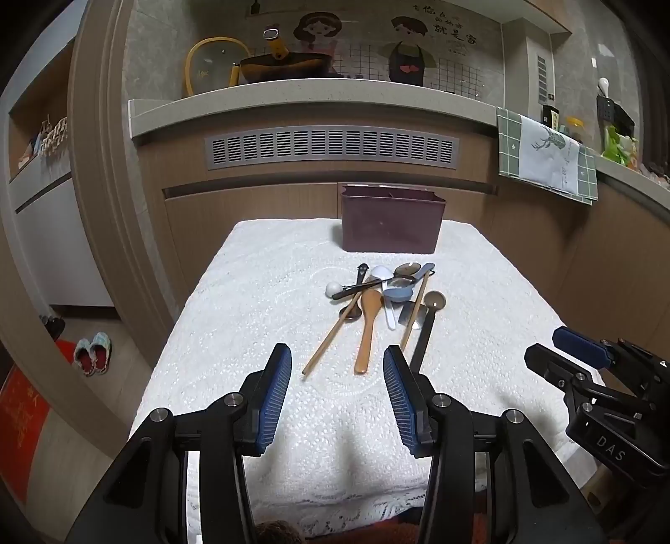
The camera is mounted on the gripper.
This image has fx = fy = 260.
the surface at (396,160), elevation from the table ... 14.4 cm.
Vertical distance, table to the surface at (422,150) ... 17.6 cm.
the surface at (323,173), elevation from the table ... 10.6 cm.
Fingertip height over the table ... 11.3 cm.
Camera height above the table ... 21.6 cm.
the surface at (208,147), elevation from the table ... 19.2 cm.
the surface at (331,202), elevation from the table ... 3.9 cm.
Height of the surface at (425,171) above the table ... 12.5 cm.
